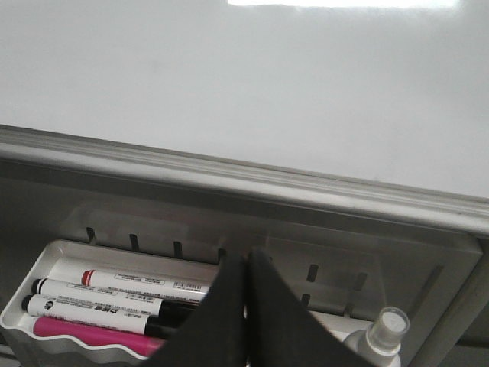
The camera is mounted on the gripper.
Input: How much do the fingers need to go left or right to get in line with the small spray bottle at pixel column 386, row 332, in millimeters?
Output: To be in line with the small spray bottle at pixel column 386, row 332, the fingertips should slide 95mm right.
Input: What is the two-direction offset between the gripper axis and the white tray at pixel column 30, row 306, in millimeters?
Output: To line the gripper up with the white tray at pixel column 30, row 306 in its own frame, it should move 173mm left and 134mm down.
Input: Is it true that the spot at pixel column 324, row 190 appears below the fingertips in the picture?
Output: No.
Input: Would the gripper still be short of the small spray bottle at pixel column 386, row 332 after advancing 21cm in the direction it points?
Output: no
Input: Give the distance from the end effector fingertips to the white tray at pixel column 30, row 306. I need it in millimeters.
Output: The gap between the jaw tips and the white tray at pixel column 30, row 306 is about 266mm.
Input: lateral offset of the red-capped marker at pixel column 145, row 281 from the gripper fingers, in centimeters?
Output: The arm's lateral step to align the jaws with the red-capped marker at pixel column 145, row 281 is 8.8cm left.
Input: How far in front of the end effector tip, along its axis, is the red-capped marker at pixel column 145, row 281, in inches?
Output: Depth-wise, along the approach, the red-capped marker at pixel column 145, row 281 lies in front of the fingers by 7.1in.
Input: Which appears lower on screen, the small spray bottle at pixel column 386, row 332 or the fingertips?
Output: In the picture, the small spray bottle at pixel column 386, row 332 appears lower than the fingertips.
